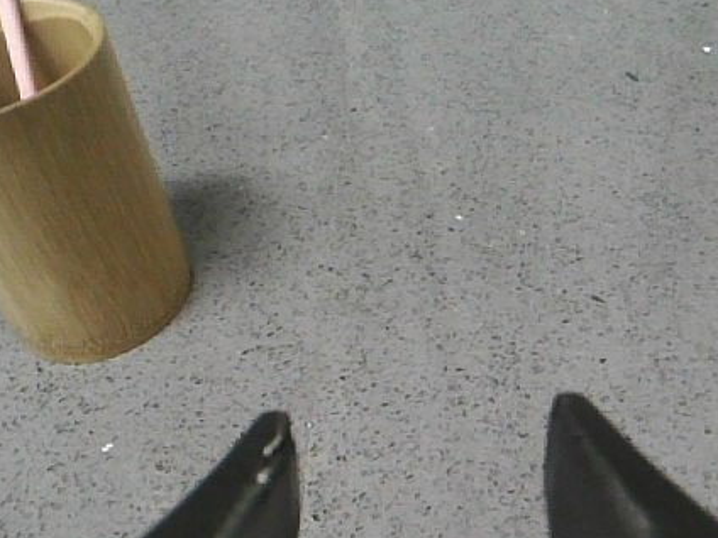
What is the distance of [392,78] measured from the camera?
1.609 ft

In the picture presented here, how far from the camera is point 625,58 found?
1.584 feet

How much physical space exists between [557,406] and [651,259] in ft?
0.93

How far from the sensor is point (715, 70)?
1.532 feet

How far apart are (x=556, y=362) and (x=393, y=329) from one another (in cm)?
7.0

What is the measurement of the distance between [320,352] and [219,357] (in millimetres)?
43

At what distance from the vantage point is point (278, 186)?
43.3cm

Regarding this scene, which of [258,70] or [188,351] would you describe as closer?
[188,351]

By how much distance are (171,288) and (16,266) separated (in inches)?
2.70

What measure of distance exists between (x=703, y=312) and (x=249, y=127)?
10.20 inches

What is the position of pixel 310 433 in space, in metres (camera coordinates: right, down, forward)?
(-0.019, 0.064, 0.330)

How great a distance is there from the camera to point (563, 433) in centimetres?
10.1

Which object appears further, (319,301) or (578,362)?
(319,301)

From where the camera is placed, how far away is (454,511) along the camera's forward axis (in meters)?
0.30

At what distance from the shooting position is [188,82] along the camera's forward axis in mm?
506

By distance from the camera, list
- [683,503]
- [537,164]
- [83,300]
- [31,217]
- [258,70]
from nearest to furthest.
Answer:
[683,503] < [31,217] < [83,300] < [537,164] < [258,70]

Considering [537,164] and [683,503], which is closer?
[683,503]

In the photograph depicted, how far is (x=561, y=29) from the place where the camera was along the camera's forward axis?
1.673 feet

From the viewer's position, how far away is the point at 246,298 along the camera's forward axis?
0.38 m

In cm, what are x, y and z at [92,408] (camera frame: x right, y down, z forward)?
(-10.7, 5.6, 34.9)

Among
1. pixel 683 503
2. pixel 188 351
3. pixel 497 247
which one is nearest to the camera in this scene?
pixel 683 503

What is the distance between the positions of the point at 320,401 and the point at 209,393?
0.05 meters

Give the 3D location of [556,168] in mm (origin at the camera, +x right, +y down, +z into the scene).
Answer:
(101, -52, 422)
